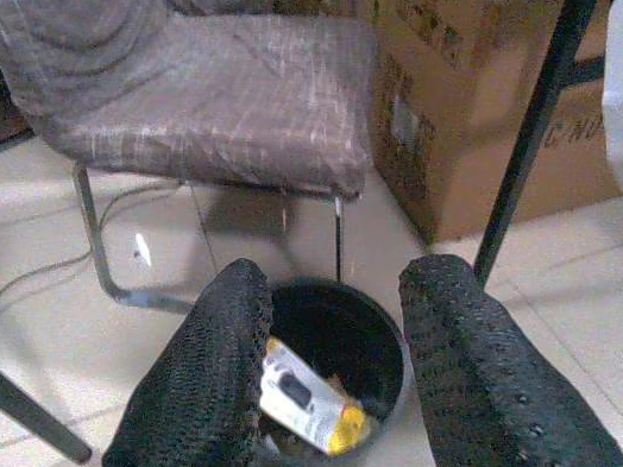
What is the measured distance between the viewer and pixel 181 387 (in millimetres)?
63

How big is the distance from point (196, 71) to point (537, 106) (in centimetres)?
47.9

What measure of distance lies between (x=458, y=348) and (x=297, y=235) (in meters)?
0.982

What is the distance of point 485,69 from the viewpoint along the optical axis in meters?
0.733

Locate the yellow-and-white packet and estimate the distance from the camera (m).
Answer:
(308, 402), 0.686 m

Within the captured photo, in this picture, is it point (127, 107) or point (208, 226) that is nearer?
point (127, 107)

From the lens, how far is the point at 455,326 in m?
0.075

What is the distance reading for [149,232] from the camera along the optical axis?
1.053 m

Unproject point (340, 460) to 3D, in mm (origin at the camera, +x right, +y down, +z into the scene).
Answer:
(33, 258, 547)

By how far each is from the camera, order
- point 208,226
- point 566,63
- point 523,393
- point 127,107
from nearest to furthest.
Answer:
point 523,393 → point 566,63 → point 127,107 → point 208,226

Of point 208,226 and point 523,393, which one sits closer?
point 523,393

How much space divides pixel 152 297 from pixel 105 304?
0.314 ft

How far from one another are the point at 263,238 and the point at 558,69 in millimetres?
645

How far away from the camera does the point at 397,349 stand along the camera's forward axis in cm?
62.0

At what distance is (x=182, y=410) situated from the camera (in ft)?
0.198

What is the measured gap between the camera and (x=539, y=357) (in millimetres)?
68

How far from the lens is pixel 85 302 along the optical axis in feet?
3.086

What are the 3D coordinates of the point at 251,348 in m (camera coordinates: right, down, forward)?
(-0.009, 0.018, 0.074)
